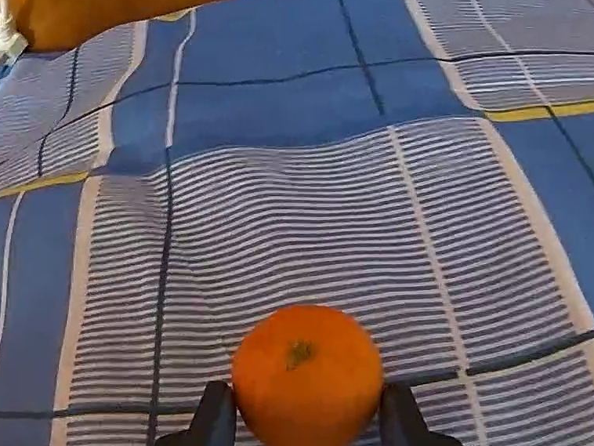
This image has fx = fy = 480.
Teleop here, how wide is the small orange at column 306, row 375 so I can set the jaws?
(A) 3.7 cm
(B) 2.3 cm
A
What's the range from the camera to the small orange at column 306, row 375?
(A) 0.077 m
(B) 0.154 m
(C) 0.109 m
C
